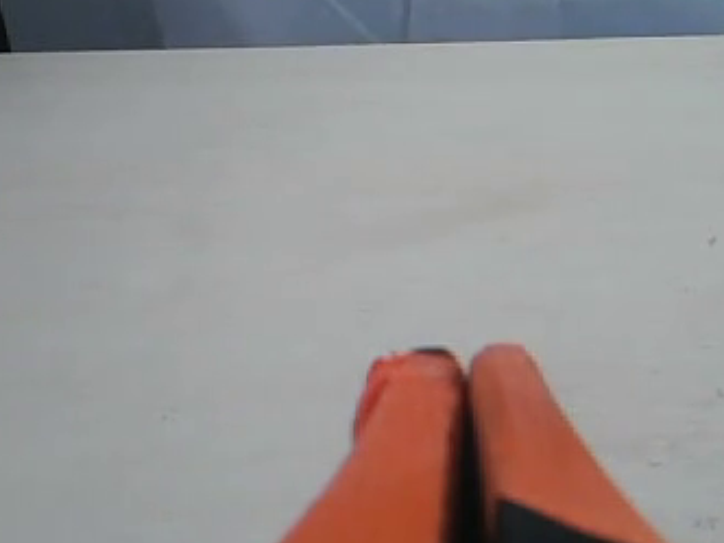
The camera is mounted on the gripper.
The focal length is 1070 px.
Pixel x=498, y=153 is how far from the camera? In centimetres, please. approximately 54.9cm
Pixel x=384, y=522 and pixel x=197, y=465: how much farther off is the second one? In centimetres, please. approximately 31.1cm
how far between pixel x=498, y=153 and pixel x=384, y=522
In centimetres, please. approximately 47.6cm
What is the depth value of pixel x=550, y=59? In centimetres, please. approximately 63.6cm
